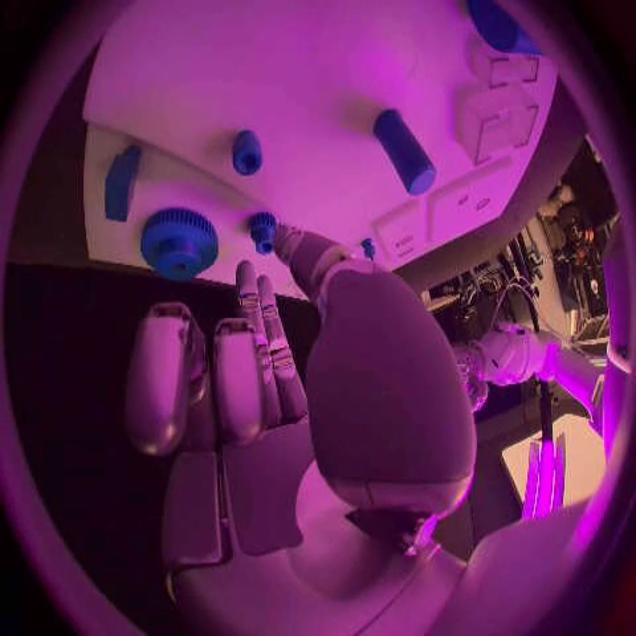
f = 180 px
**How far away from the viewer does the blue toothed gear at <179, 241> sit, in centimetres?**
Roughly 9.7 centimetres from the viewpoint.

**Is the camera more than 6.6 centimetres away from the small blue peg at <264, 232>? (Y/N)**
Y

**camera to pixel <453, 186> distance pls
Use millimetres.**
The camera is 126 millimetres from pixel <453, 186>.

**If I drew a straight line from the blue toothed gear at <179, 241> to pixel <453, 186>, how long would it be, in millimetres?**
It comes to 241 millimetres.

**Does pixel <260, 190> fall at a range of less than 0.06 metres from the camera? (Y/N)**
N

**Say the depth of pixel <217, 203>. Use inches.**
About 3.9 inches.

